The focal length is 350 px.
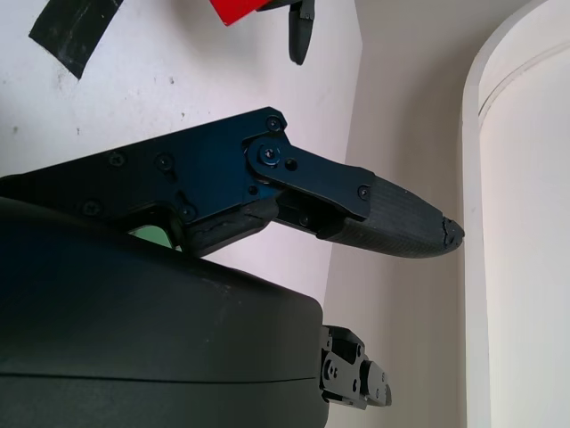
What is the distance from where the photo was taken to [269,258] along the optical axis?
0.440 m

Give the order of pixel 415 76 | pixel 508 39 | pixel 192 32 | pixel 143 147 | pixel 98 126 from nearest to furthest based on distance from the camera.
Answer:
pixel 143 147, pixel 98 126, pixel 192 32, pixel 508 39, pixel 415 76

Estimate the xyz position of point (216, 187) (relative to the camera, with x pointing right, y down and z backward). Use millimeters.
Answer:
(-18, -7, -83)

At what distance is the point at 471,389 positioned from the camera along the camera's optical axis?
0.514 meters

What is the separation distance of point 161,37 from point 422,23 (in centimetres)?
91.5

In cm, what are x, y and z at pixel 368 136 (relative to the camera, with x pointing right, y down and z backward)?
(18.9, -19.6, -87.7)

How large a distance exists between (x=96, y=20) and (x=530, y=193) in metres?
0.772

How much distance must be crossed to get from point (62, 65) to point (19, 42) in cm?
2.1

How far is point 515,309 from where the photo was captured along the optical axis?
24.91 inches

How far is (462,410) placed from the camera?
0.531 m

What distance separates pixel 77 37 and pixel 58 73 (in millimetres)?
25

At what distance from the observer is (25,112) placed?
16.7 centimetres

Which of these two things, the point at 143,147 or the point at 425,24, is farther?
the point at 425,24

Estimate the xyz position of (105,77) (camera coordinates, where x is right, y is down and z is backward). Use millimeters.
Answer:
(-112, -83, -208)

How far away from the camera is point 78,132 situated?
7.61 inches

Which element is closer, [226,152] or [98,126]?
[226,152]

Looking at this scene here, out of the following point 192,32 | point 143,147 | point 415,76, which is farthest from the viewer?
point 415,76

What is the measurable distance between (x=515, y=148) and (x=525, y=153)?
2.5 centimetres

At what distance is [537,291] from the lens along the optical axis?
62.7 cm

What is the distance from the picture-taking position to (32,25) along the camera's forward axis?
0.168 meters

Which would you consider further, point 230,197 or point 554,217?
point 554,217

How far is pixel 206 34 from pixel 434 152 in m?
0.666

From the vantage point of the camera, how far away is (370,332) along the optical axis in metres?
0.680
